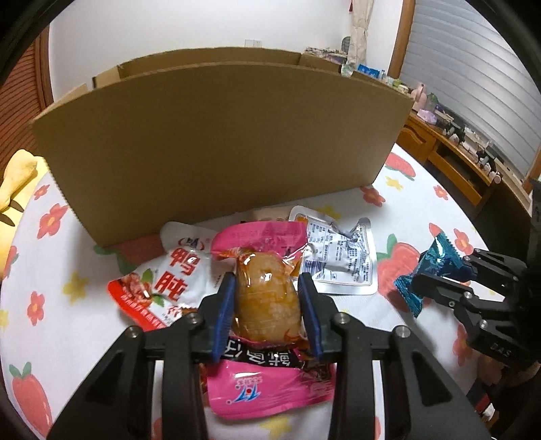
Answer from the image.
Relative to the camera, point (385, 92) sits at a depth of 122 mm.
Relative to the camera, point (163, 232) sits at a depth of 141 mm.
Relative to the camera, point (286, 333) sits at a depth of 93 mm.
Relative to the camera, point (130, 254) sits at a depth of 138 mm.
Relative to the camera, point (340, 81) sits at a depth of 106 mm.
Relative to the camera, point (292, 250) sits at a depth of 127 mm.
